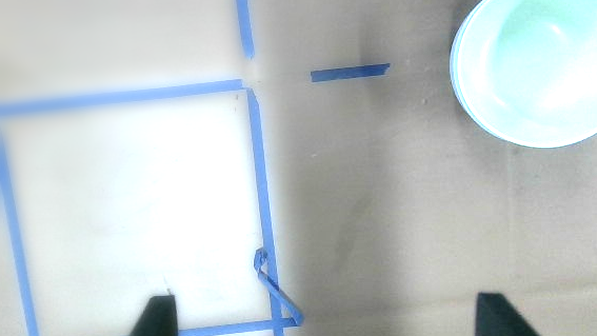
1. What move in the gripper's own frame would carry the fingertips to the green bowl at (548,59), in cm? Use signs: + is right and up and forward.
22.0, 8.6, 29.0
